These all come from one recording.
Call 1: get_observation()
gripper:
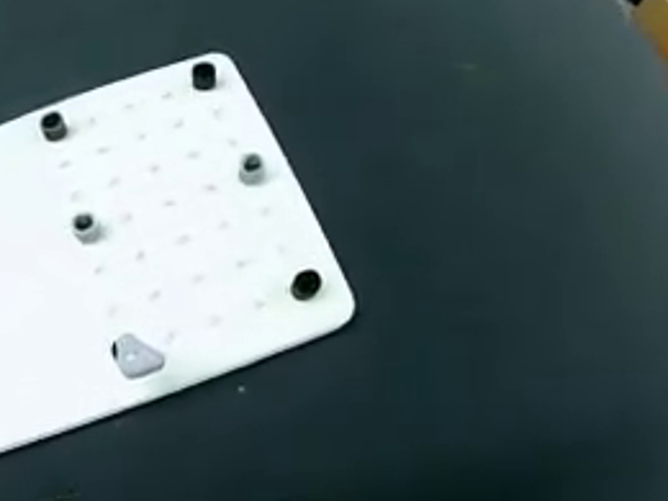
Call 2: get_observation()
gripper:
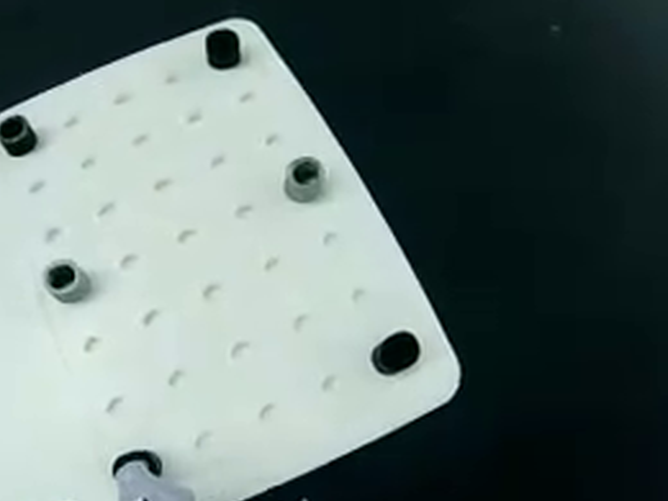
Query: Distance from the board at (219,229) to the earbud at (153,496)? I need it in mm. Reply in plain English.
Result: Somewhere around 86 millimeters.
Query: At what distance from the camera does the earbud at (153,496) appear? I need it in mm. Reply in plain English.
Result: Around 106 millimeters.
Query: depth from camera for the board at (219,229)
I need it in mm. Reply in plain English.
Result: 167 millimeters or so.
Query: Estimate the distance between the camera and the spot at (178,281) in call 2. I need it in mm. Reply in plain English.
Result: Around 159 millimeters.
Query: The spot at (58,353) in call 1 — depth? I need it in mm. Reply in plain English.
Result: It's 203 millimeters away.
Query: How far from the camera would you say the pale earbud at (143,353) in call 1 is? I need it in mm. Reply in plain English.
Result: Roughly 180 millimeters from the viewpoint.
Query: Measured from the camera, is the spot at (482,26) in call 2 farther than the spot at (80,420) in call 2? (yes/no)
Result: yes
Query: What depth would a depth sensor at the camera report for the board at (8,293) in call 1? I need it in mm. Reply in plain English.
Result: Estimated at 207 millimeters.
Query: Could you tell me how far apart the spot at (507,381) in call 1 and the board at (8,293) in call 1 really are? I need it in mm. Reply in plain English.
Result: Around 239 millimeters, point to point.
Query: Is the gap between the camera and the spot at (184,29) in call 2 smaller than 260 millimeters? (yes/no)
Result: yes
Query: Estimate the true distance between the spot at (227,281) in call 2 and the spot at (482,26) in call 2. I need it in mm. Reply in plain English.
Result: Just about 168 millimeters.
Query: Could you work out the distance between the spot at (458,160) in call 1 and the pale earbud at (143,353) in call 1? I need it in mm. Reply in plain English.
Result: Just about 199 millimeters.
